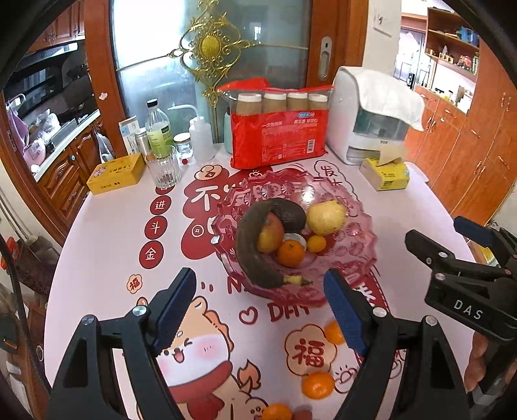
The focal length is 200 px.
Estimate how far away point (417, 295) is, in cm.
28.3
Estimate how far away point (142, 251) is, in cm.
34.7
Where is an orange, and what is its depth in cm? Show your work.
Location: (290, 254)
Edges: (284, 265), (296, 241)
Span in pixels = sqrt((296 - 284)^2 + (265 - 241)^2) = 27 px
Actual span ≈ 4.4 cm
Depth = focal length * actual span / span in pixels = 200 * 4.4 / 27 = 32.6 cm
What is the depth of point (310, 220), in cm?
33.8
